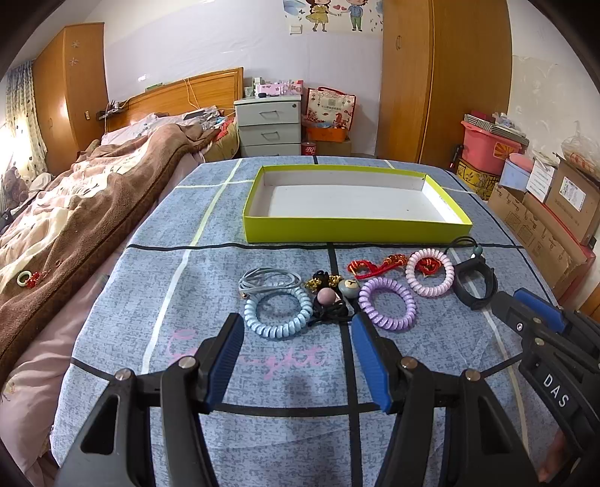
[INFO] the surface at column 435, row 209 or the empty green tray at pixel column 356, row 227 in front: The empty green tray at pixel column 356, row 227.
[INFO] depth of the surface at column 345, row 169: 33.3 cm.
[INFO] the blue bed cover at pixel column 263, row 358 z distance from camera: 15.4 cm.
